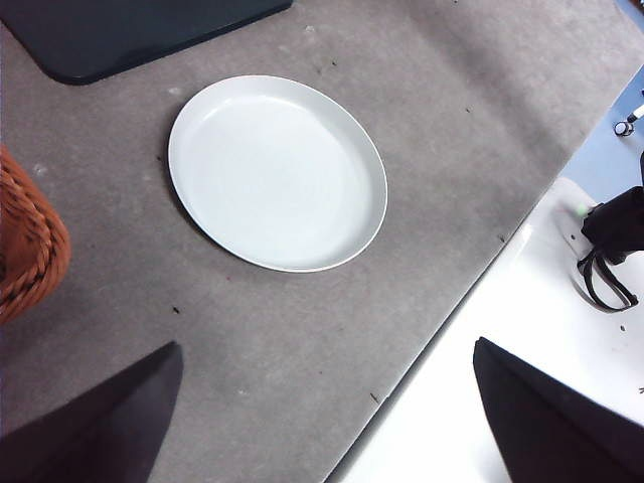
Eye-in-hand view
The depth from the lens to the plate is 0.392 meters.
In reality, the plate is 0.188 meters wide.
